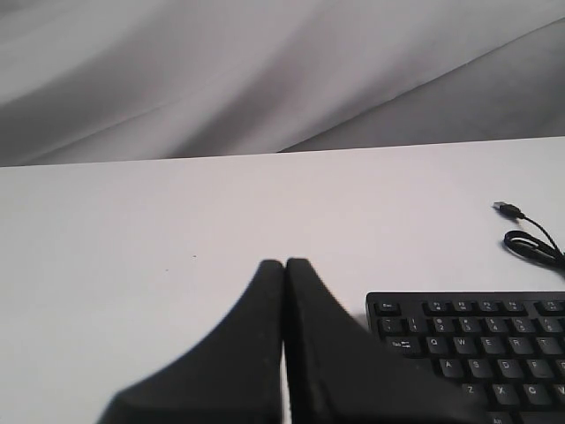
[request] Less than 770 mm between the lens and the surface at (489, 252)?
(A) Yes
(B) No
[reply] A
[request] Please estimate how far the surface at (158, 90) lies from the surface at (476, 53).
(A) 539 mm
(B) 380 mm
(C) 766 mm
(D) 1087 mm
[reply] A
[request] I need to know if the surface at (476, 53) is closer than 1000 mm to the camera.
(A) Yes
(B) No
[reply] A
